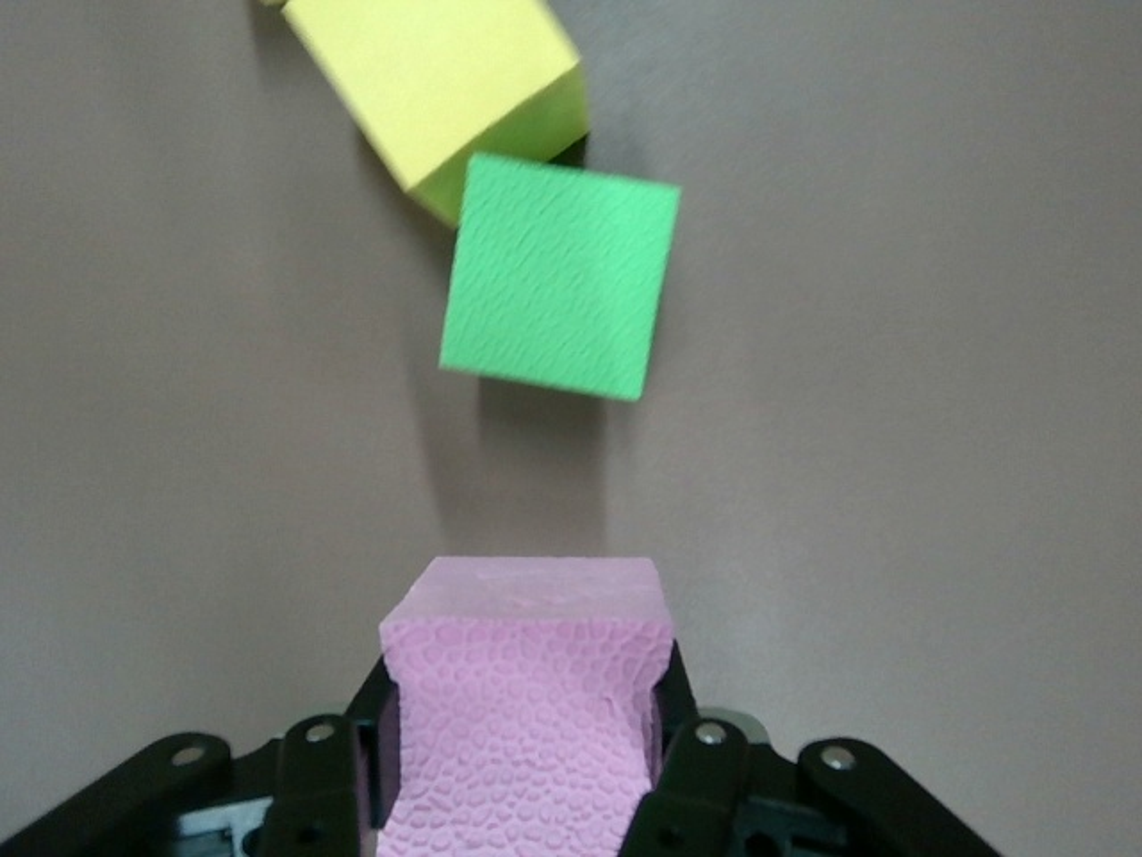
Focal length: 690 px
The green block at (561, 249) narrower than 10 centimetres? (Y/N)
Y
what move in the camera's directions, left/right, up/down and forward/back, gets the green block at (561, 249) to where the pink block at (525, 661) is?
0.5 centimetres to the left, then 9.6 centimetres down, then 6.4 centimetres back
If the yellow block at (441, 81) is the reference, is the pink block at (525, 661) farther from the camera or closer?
Closer
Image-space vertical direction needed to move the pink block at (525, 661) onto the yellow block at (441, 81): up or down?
Up
